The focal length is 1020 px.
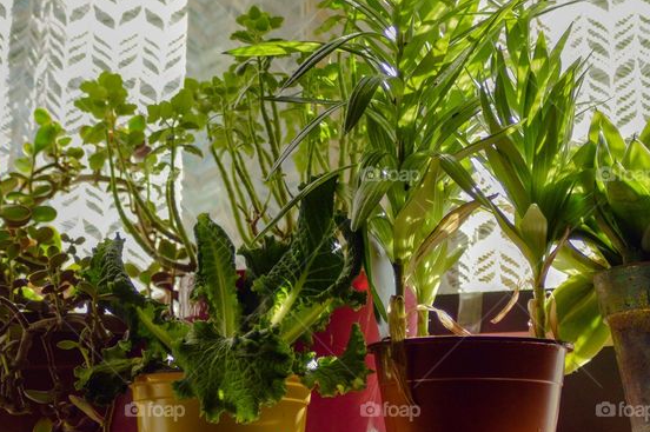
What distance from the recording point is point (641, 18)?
4.62ft

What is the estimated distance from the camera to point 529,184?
102 cm

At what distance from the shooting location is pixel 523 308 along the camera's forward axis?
49.2 inches

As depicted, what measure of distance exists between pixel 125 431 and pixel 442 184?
0.42 meters

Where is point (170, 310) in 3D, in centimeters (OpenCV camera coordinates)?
(-15, 9, 101)

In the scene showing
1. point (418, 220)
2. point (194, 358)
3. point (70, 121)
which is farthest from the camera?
point (70, 121)

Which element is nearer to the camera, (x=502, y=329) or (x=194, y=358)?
(x=194, y=358)

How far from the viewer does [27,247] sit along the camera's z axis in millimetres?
1176

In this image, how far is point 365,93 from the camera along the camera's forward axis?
3.26 ft

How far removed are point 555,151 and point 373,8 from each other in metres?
0.25

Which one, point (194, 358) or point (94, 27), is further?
point (94, 27)

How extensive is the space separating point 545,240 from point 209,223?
33 cm

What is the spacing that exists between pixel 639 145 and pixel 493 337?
24 centimetres

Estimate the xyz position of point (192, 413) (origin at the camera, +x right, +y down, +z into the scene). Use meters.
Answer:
(-0.12, 0.18, 0.92)

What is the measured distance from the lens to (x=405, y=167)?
1.04m

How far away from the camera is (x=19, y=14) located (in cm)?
159

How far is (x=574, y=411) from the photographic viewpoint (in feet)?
3.94

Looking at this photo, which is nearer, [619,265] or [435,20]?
[619,265]

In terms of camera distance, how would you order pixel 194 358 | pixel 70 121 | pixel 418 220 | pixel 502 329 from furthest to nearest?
pixel 70 121, pixel 502 329, pixel 418 220, pixel 194 358

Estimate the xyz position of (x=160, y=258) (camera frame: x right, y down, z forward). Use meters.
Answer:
(-0.19, 0.05, 1.18)

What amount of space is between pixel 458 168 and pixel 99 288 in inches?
14.5

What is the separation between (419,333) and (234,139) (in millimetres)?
373

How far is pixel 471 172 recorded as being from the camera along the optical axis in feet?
4.03
